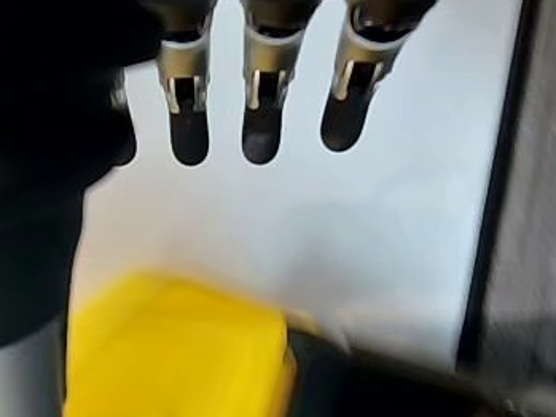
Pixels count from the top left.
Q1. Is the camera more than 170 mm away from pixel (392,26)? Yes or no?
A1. No.

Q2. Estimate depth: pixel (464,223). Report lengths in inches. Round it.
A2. About 29 in.

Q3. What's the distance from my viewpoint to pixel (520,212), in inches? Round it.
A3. About 29 in.

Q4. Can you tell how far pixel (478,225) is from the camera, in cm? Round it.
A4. About 76 cm.

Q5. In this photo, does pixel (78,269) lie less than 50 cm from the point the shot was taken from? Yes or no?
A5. Yes.

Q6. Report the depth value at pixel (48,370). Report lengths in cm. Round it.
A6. About 6 cm.

